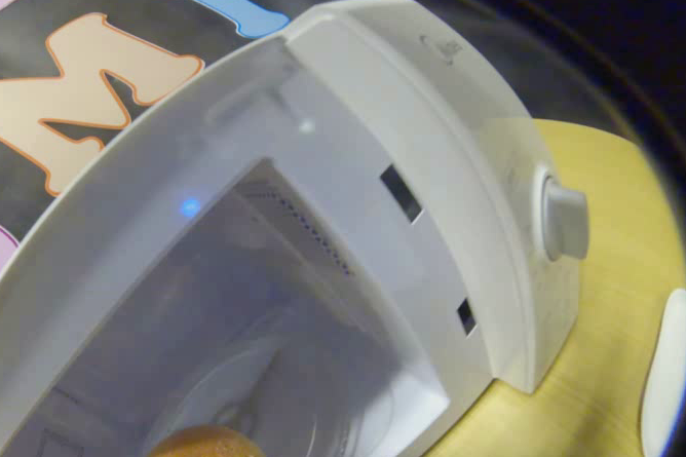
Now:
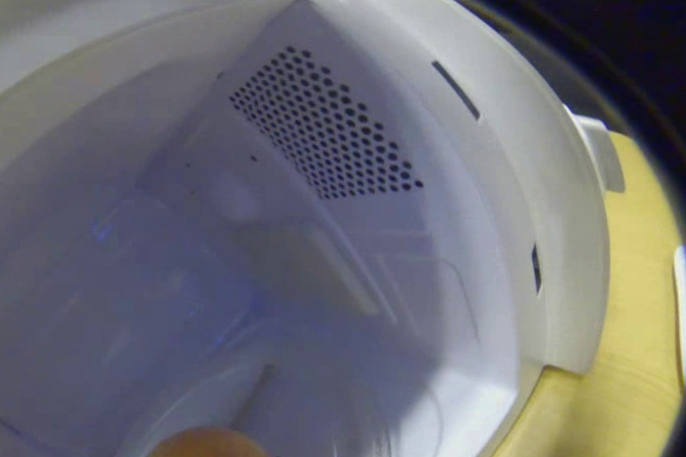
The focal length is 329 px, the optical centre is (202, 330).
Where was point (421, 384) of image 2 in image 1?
[384, 383]
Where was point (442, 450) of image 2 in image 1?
[389, 435]
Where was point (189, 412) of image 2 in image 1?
[216, 386]
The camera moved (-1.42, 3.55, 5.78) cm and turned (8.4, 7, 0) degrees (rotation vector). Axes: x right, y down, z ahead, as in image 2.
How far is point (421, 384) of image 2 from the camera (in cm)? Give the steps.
Same point in image 1: (384, 383)
Lens distortion: too large to triangulate
Depth ≈ 13.6 cm
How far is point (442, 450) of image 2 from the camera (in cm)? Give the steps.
Same point in image 1: (389, 435)
Lens distortion: too large to triangulate
Depth ≈ 10.8 cm
